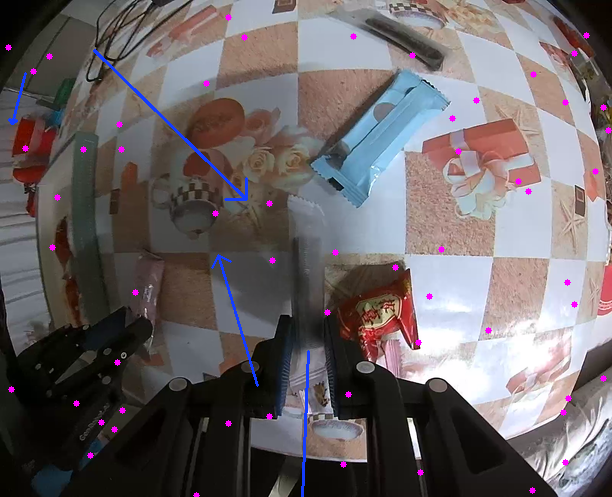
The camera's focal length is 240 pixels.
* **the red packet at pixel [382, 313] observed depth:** 13 cm
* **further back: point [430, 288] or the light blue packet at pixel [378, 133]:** point [430, 288]
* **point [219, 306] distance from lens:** 17 cm
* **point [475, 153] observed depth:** 11 cm
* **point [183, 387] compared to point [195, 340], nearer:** point [183, 387]
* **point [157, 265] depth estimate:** 17 cm
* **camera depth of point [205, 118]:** 15 cm
